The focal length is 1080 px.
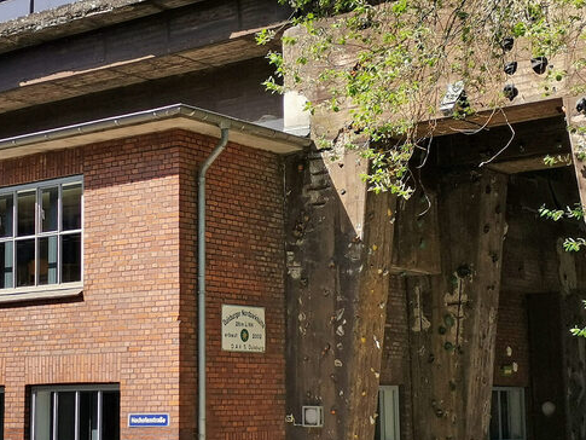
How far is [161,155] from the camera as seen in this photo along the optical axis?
13265mm

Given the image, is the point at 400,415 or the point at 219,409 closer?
the point at 219,409

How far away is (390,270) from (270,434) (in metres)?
2.99

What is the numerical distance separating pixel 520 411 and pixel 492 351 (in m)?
3.43

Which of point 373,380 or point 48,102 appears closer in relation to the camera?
point 373,380

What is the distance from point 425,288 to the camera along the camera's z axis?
17046 mm

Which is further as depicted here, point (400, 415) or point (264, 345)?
point (400, 415)

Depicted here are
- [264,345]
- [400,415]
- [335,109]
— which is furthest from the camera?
[400,415]

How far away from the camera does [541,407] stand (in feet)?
65.4

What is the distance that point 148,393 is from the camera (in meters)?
12.9

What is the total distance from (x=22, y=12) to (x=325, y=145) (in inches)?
274

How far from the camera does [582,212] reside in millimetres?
11240

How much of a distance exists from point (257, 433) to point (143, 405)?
170 cm

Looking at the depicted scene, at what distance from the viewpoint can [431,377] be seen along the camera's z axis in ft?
54.6

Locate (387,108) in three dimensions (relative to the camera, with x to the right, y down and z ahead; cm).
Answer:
(116, -138, 1338)

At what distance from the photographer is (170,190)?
13122 mm

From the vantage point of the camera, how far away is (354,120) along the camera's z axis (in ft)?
39.8

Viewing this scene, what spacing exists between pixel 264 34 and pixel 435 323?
20.9 feet

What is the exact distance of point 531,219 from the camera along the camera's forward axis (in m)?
20.1

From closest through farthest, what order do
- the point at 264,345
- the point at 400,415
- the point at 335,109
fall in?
the point at 335,109 → the point at 264,345 → the point at 400,415

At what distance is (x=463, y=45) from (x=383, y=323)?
3960 millimetres

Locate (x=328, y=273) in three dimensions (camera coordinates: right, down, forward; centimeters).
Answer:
(46, 71, 1421)

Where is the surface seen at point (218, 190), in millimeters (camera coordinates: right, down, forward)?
(-953, -376, 13682)
